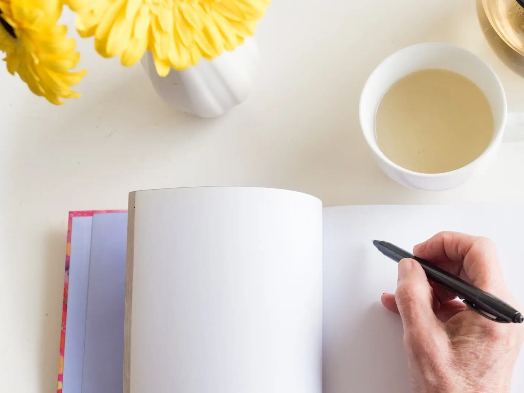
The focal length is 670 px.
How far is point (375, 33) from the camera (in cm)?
63.3
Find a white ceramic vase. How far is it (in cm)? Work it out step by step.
Position in the image: (207, 81)
Endpoints: (157, 92), (256, 68)
Apparent size = √((256 - 157)² + (92 - 68)²) = 102 px
Real size ≈ 8.6 cm
Depth = focal length × real size / apparent size = 670 × 8.6 / 102 = 56.5 cm
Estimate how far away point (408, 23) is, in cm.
63.1
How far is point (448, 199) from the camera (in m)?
0.603
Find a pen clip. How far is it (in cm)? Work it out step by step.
Position in the image: (484, 313)
Endpoints: (463, 302), (508, 322)
Apparent size = √((508 - 463)² + (322 - 302)²) = 49 px
Real size ≈ 3.6 cm
Depth = focal length × real size / apparent size = 670 × 3.6 / 49 = 49.2 cm
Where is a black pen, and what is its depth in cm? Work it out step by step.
Position in the image: (457, 288)
Endpoints: (373, 240), (520, 322)
Apparent size = √((520 - 373)² + (322 - 240)²) = 168 px
Real size ≈ 12.3 cm
Depth = focal length × real size / apparent size = 670 × 12.3 / 168 = 49.1 cm
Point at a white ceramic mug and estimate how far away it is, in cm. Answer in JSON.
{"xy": [462, 68], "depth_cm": 56.3}
